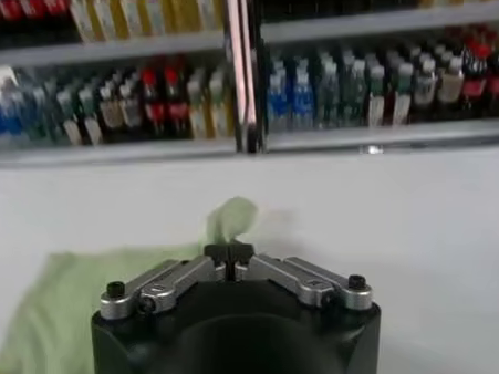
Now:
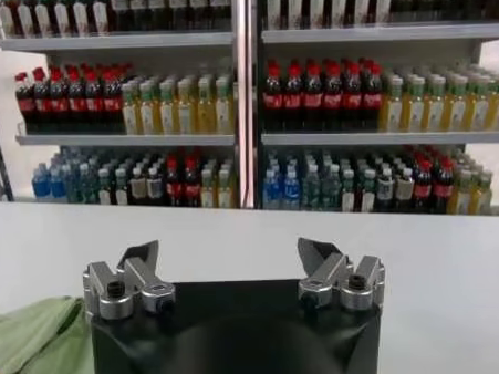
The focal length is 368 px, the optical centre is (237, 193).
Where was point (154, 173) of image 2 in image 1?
[127, 93]
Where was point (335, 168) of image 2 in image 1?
[360, 67]
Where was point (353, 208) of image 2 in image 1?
[382, 118]
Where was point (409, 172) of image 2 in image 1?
[459, 62]
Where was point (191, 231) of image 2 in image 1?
[143, 223]
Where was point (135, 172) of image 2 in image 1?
[104, 93]
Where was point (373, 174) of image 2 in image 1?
[409, 70]
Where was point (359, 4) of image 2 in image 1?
out of view
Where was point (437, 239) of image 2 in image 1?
out of view
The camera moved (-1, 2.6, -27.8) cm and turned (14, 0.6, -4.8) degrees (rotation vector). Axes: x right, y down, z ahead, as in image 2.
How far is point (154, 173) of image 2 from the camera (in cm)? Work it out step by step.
In image 1: (127, 93)
Lens distortion: small
Without the rotation = (127, 93) rotated by (-14, -0.6, 4.8) degrees = (132, 176)
Shift in x = 132 - 154 = -22 px
Pixels from centre = 132 - 237 = -105 px
Depth = (focal length * move right - pixels from centre * move ahead) / shift = (368 * (-1) - (-105) * (-27.8)) / (-22) = (-368 - 2919) / (-22) = -3287 / (-22) = 149.4 cm
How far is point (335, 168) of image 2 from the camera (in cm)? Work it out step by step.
In image 1: (360, 67)
Lens distortion: small
Without the rotation = (360, 67) rotated by (-14, -0.6, 4.8) degrees = (356, 171)
Shift in x = 356 - 335 = 21 px
Pixels from centre = 356 - 237 = 119 px
Depth = (focal length * move right - pixels from centre * move ahead) / shift = (368 * (-1) - 119 * (-27.8)) / 21 = (-368 - (-3308.2)) / 21 = 2940.2 / 21 = 140.0 cm
